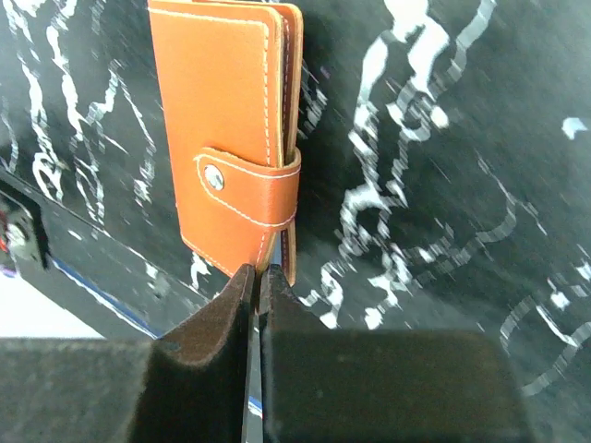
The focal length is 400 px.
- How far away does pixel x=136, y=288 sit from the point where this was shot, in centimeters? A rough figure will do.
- Its depth is about 27 cm.
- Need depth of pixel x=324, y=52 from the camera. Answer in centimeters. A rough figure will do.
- It's 14 cm away.
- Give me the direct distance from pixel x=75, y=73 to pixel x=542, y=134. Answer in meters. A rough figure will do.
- Around 0.21 m, point to point.
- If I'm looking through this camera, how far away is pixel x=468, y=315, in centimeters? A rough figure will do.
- Depth: 15 cm.
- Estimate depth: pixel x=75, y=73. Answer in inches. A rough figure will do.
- Around 8 in.
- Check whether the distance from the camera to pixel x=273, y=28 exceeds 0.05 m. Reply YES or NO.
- YES
